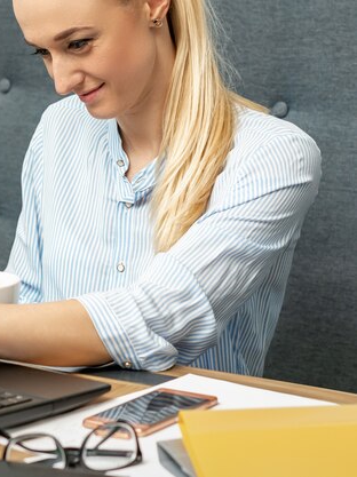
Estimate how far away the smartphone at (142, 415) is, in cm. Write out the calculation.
Edge pixels: (82, 424), (217, 399)
Actual size across the view: about 13.2 cm
Size in the image = sqrt((217 - 82)^2 + (424 - 399)^2) = 137 px
Focal length: about 1580 px
Depth = focal length * actual size / size in the image = 1580 * 13.2 / 137 = 152.2 cm
